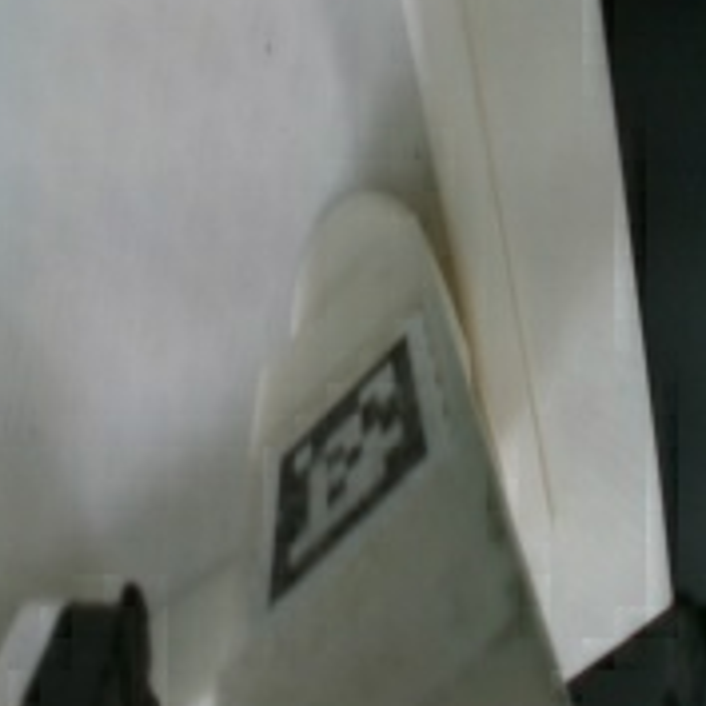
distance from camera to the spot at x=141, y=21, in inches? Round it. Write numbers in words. Five inches
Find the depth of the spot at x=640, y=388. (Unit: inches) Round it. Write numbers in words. Five inches
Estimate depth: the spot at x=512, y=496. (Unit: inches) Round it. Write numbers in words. Five inches
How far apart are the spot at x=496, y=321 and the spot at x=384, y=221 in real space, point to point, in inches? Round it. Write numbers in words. One inch
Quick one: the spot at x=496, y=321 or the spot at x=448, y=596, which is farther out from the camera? The spot at x=496, y=321
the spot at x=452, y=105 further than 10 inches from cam No
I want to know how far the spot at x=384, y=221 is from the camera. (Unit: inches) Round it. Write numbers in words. Five inches
